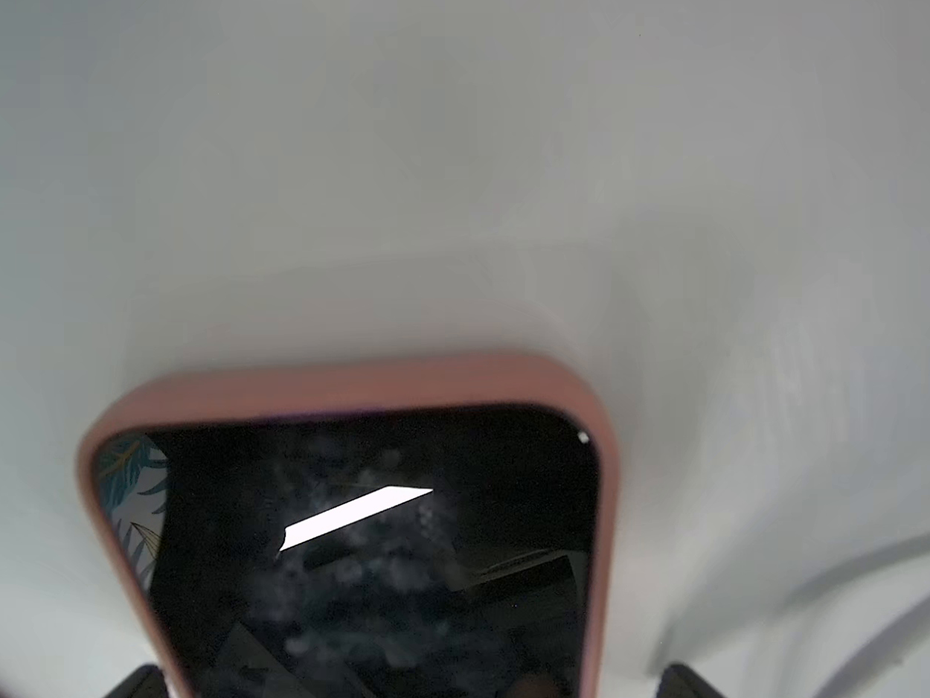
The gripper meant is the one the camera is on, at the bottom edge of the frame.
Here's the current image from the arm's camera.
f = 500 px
Prompt: What left/right and up/down correction puts the dark-pink phone at (x=370, y=584) dead ahead of the jaws? I need it in centimetres.
Response: Left 0.7 cm, up 2.7 cm

Prompt: Estimate how far from the lens the dark-pink phone at (x=370, y=584) is. I need it in centimetres.
Response: 8.2 cm

